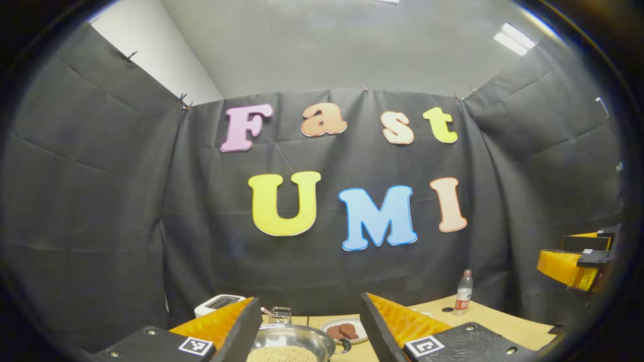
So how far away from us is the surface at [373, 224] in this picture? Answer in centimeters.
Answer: about 91.1 centimetres
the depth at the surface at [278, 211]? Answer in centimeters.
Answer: about 93.4 centimetres
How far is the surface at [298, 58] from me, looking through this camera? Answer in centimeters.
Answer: about 196.5 centimetres
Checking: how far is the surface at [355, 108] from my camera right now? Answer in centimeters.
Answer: about 115.3 centimetres
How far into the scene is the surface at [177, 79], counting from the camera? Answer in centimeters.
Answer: about 139.5 centimetres
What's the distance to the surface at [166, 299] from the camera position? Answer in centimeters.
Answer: about 71.7 centimetres
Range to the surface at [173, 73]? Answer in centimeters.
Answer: about 133.2 centimetres
